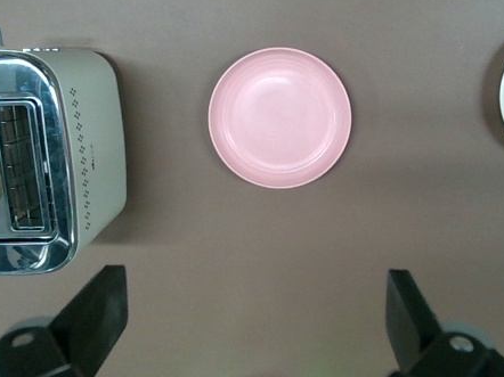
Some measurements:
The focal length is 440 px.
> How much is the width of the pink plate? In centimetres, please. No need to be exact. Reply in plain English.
20 centimeters, roughly.
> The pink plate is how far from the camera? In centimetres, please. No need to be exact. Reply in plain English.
About 64 centimeters.
